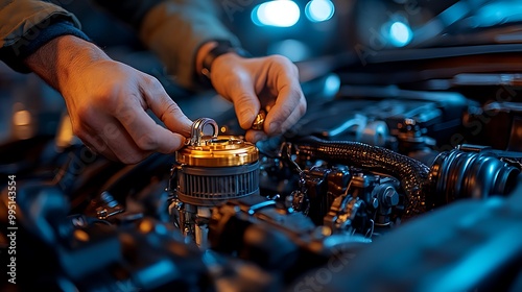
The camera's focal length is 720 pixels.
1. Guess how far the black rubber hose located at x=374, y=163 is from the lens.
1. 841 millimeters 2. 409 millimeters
1
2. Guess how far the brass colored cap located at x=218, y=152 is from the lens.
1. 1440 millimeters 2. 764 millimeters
2
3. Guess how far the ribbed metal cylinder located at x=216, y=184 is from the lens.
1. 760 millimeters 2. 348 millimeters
1
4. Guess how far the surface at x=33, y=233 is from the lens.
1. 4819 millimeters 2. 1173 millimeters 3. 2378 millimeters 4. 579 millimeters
4
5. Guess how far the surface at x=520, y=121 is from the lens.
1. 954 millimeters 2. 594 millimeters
1
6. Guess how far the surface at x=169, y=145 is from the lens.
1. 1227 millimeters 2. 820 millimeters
2
